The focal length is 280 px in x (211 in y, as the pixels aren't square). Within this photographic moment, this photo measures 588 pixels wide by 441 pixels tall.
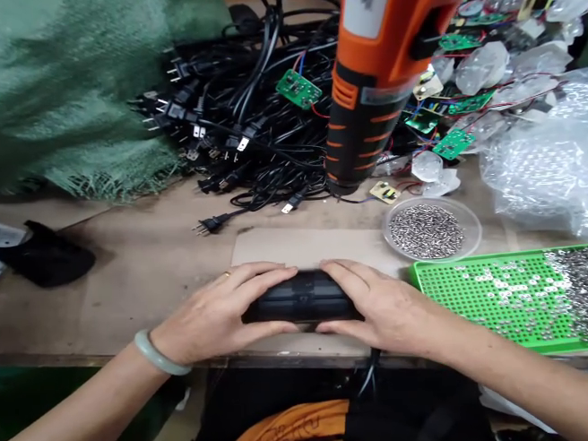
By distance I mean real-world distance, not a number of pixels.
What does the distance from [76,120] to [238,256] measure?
0.891ft

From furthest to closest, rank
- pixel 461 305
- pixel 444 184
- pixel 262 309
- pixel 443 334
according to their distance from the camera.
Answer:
pixel 444 184 → pixel 461 305 → pixel 262 309 → pixel 443 334

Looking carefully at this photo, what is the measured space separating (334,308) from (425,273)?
0.143 metres

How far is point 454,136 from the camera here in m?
0.337

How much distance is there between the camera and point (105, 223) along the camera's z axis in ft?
1.492

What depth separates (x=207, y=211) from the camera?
0.443 m

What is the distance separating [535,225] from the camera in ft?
1.101

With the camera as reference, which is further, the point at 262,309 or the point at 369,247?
the point at 369,247

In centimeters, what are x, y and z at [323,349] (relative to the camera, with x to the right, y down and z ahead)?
(3.7, 20.8, 32.4)

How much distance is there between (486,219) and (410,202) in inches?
4.77

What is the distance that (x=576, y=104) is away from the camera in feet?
1.164

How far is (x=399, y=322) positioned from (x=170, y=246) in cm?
33.5

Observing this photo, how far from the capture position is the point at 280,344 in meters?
0.334

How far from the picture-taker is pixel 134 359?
0.842 feet

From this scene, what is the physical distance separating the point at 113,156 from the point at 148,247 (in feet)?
0.539

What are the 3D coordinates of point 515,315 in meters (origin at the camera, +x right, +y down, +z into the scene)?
(0.267, 0.151, 0.309)

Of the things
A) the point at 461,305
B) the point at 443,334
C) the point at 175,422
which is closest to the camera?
the point at 443,334

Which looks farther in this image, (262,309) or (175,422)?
(175,422)

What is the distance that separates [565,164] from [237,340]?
430mm

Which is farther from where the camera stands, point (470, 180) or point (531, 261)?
point (470, 180)

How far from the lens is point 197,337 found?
10.34 inches

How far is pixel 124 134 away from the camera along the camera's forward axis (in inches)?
15.52

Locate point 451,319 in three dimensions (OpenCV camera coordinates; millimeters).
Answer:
(150, 125, 248)
